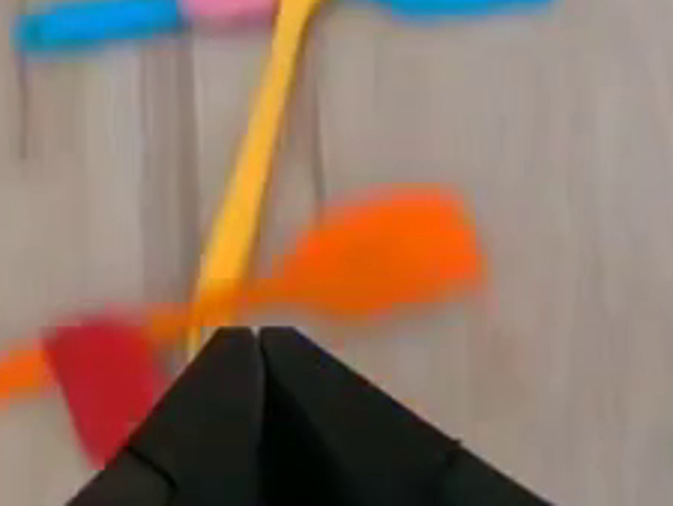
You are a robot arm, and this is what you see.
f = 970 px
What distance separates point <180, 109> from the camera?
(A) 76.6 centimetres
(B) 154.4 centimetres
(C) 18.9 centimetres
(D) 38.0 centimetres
(D) 38.0 centimetres
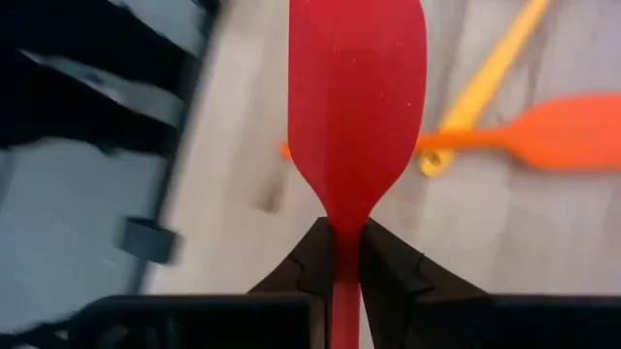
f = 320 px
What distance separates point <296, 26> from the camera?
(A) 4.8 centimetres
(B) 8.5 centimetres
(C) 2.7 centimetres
(B) 8.5 centimetres
